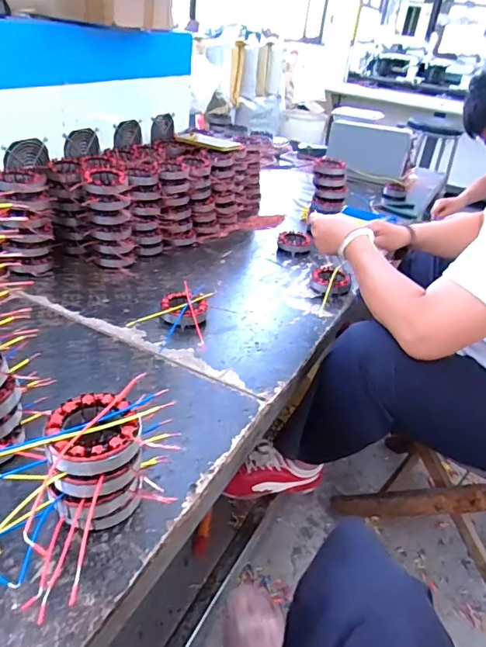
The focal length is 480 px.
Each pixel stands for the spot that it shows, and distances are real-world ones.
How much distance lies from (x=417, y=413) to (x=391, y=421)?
1.95 inches

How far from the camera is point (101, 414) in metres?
0.461

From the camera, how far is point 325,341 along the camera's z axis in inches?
34.60

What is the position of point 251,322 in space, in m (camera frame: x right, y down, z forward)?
(0.015, -0.002, 0.889)

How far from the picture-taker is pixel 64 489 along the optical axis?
0.445 meters

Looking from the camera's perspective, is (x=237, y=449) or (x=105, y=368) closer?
(x=237, y=449)

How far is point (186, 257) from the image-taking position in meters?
1.114

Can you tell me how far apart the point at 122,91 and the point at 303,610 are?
44.18 inches

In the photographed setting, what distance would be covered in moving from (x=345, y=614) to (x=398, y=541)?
81.8 cm

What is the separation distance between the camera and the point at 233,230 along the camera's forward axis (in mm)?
1288

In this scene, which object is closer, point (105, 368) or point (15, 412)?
point (15, 412)

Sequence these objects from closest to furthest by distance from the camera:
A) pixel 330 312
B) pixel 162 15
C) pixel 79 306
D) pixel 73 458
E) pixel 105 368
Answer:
pixel 73 458 → pixel 105 368 → pixel 79 306 → pixel 330 312 → pixel 162 15

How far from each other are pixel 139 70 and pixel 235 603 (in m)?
1.116

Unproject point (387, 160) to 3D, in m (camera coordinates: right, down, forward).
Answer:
(0.509, -0.572, 1.689)

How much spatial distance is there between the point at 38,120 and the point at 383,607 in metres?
0.982

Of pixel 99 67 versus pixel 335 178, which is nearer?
pixel 99 67

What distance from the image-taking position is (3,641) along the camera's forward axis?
1.315ft

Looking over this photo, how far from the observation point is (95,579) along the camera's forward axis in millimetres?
450

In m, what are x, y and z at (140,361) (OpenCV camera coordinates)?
(-0.158, 0.058, 0.740)

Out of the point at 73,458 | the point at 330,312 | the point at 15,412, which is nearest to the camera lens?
the point at 73,458

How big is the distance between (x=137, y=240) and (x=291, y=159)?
1.146 metres

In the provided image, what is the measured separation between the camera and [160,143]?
1.250m

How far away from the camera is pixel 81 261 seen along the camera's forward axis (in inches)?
39.65
